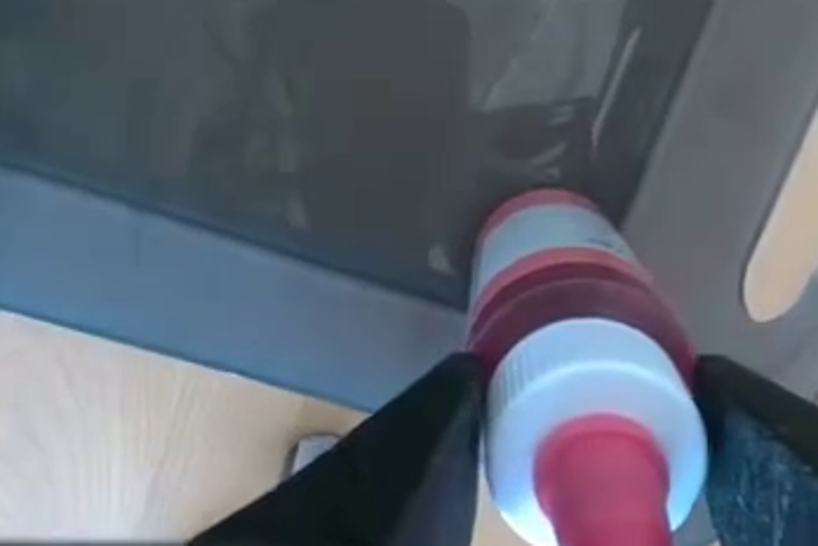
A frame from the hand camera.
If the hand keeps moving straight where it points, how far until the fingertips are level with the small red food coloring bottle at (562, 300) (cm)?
0.6 cm.
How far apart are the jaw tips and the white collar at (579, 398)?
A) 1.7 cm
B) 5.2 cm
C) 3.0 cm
A
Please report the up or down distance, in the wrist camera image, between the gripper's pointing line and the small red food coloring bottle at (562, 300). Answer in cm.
Up by 1.4 cm.
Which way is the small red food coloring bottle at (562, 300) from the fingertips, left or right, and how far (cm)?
Left by 0.2 cm.
